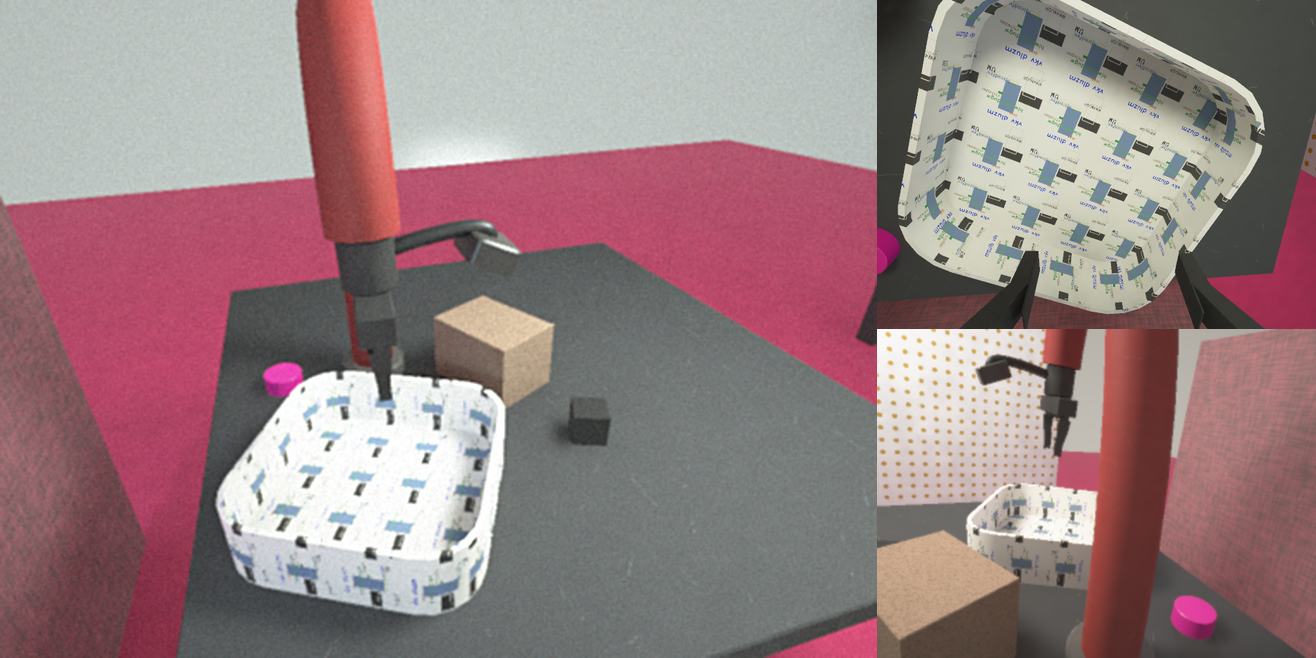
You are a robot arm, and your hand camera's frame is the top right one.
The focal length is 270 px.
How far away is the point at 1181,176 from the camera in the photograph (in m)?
0.289

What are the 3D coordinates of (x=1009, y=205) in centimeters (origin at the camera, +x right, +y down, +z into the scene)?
(-9.7, 4.5, 29.7)

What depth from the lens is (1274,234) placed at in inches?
12.93

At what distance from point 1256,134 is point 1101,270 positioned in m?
0.222

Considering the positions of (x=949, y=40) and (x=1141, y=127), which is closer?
(x=949, y=40)

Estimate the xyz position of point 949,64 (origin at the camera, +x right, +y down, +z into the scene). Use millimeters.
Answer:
(-109, -74, 199)

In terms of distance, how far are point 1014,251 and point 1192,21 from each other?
0.285m

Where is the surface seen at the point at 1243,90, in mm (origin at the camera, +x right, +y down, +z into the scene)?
(103, -52, 187)

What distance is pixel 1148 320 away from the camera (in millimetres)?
646

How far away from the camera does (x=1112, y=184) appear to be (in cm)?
29.0

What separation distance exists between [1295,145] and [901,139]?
404 millimetres

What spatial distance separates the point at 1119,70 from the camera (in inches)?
9.58

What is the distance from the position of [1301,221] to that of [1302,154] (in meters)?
1.032

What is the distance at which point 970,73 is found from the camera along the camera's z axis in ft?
0.790

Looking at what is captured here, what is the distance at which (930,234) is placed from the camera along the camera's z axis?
25.1cm

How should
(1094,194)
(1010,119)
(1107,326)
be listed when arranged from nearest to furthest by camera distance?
(1010,119) → (1094,194) → (1107,326)

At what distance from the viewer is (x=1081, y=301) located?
0.890ft

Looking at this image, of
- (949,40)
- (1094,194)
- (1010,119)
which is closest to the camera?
(949,40)

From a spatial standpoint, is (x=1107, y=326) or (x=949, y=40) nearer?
(x=949, y=40)

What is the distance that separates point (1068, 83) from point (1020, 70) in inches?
1.75

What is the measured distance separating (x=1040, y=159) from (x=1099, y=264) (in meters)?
0.151

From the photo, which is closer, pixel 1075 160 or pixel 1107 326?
pixel 1075 160

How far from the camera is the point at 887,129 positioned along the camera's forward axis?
26.2cm
